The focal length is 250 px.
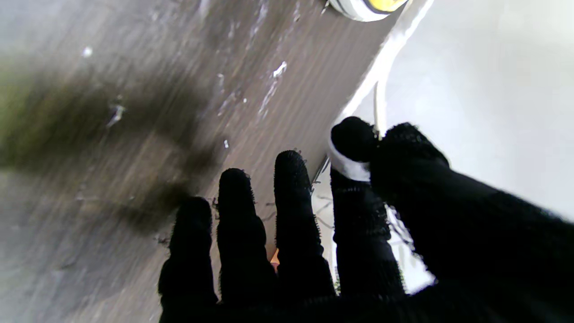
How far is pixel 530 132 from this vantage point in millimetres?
392

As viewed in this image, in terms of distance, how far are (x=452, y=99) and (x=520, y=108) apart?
10.2cm

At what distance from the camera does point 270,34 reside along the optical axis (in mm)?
150

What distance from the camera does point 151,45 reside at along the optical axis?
0.291 ft

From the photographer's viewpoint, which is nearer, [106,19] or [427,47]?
[106,19]

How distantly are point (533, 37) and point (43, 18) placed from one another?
26.27 inches

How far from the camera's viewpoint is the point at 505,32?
45.6 centimetres

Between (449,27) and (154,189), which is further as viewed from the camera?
(449,27)

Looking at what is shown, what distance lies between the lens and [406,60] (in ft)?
1.637

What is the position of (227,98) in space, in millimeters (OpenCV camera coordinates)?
(-33, -39, 141)

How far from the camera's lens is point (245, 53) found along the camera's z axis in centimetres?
13.8

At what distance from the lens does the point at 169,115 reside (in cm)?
11.0

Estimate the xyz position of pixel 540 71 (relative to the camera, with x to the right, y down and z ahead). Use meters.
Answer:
(0.444, -0.165, 0.417)

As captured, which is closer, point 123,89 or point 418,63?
point 123,89

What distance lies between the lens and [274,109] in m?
0.200

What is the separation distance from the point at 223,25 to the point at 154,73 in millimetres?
42

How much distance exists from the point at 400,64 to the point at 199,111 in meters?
0.502
